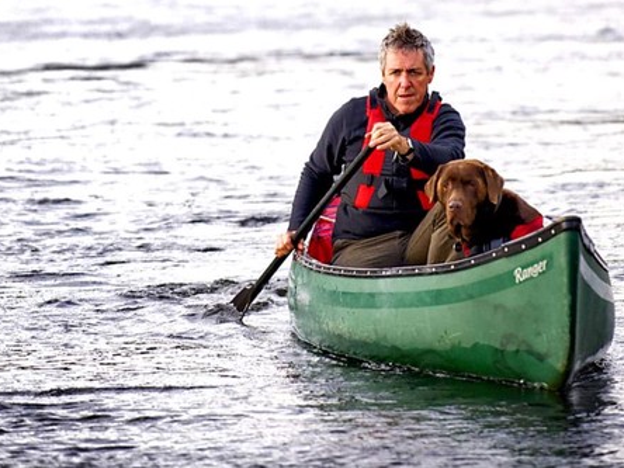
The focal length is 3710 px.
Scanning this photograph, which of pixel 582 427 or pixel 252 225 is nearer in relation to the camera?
pixel 582 427

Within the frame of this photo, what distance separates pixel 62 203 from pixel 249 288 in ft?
28.0

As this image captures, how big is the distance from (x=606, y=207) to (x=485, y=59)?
26020 millimetres

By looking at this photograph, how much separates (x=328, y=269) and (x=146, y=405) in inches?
62.3

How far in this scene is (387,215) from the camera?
16.2 meters

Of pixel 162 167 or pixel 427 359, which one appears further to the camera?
pixel 162 167

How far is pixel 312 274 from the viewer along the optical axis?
1653cm

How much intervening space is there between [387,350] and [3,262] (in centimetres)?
673

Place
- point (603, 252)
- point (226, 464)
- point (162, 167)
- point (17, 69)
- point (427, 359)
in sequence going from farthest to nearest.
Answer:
point (17, 69) > point (162, 167) > point (603, 252) > point (427, 359) > point (226, 464)

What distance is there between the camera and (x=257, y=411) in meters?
14.7

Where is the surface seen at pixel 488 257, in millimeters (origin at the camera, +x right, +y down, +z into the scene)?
(673, 91, 14155)

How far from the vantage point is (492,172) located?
1419 cm

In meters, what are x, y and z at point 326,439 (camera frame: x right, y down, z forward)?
(0.05, 0.76, 13.73)

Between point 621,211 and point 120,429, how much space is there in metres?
11.4

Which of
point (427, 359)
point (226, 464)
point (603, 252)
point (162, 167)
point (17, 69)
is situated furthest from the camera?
point (17, 69)

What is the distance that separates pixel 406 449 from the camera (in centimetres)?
1334

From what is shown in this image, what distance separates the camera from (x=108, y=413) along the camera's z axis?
1455 cm

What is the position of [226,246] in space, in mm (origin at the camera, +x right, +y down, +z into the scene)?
(-530, 79, 23126)

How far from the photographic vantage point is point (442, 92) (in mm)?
42373

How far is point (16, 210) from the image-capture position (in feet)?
86.6

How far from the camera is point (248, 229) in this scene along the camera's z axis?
80.5 ft

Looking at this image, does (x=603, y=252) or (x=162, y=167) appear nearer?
(x=603, y=252)

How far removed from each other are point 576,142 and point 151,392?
18.0 metres
